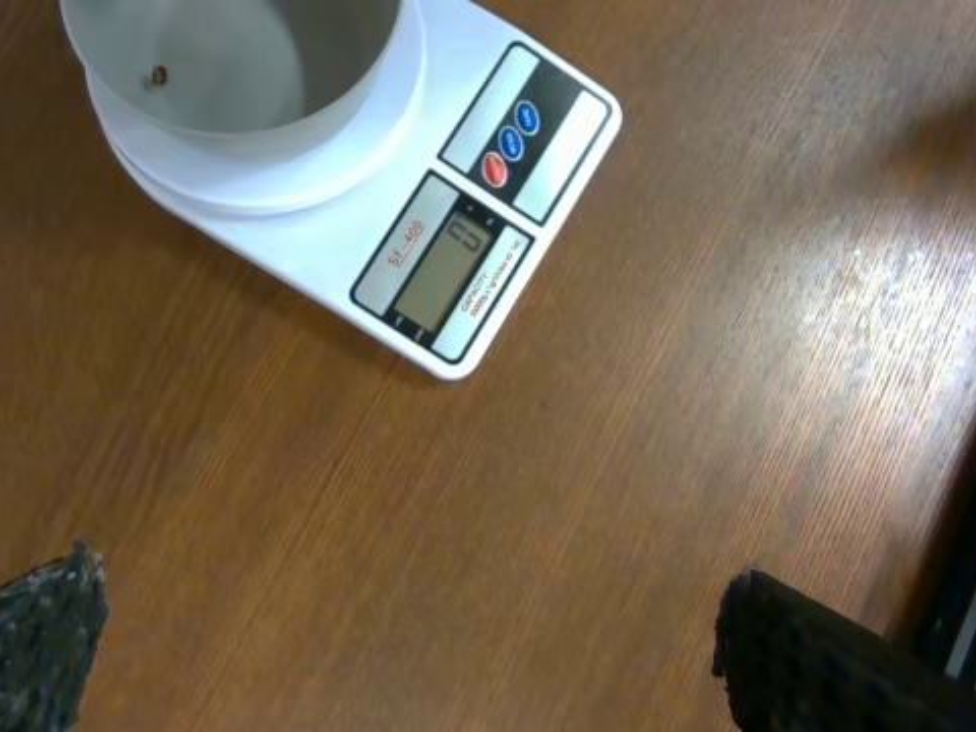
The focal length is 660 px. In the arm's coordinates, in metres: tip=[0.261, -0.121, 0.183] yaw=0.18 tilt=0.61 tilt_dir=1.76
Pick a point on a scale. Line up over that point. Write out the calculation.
Scale: pixel (472, 267)
Going straight down, the gripper lands at: (421, 513)
Gap right in the image: about 0.021 m
Gap up in the image: about 0.106 m
Image right, in the arm's axes = (cos(yaw), sin(yaw)) = (cos(0.18), sin(0.18)) = (0.984, 0.179)
Image up, in the arm's axes = (-sin(yaw), cos(yaw)) = (-0.179, 0.984)
Move = gap right * image right + gap up * image up = 0.021 * (0.984, 0.179) + 0.106 * (-0.179, 0.984) = (0.002, 0.108) m
Goal = tip + move = (0.261, -0.121) + (0.002, 0.108) = (0.263, -0.013) m
Length of the move = sqrt(0.002^2 + 0.108^2) = 0.108 m
Lined up already (within 0.02 m)? 0.108 >= 0.02, so no
